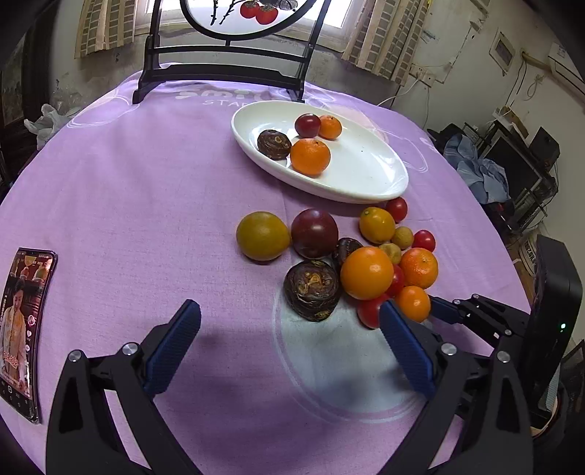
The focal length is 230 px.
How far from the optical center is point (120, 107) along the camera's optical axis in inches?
10.94

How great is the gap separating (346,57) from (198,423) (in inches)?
45.86

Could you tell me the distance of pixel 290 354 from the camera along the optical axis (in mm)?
143

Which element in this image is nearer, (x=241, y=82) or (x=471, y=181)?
(x=241, y=82)

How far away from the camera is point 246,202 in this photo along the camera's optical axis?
0.216m

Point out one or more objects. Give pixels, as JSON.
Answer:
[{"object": "phone", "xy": [18, 321]}]

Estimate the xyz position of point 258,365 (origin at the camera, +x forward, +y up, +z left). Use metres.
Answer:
(0.133, -0.083, 0.020)

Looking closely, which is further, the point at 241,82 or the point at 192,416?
the point at 241,82

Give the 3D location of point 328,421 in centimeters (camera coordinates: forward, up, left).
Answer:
(11.6, -12.5, -2.7)

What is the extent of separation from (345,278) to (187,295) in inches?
4.48

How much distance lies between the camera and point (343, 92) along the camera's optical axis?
977 mm

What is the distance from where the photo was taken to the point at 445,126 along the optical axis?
1.075m

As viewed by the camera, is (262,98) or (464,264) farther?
(262,98)

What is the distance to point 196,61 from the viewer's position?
745 mm

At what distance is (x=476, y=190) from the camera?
2.549 ft

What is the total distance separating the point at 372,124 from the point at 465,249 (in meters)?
0.341

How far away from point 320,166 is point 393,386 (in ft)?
0.767

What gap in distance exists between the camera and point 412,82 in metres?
0.877
